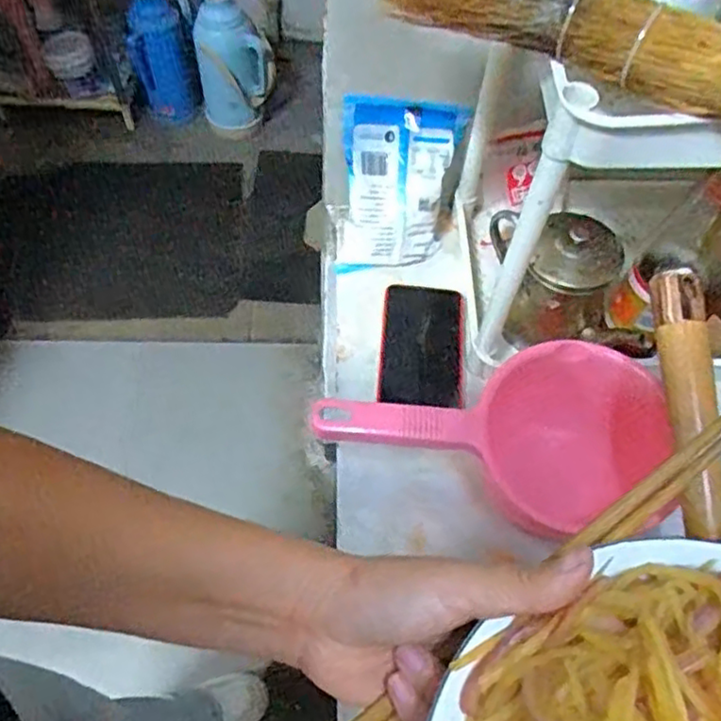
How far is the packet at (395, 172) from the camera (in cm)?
65.3
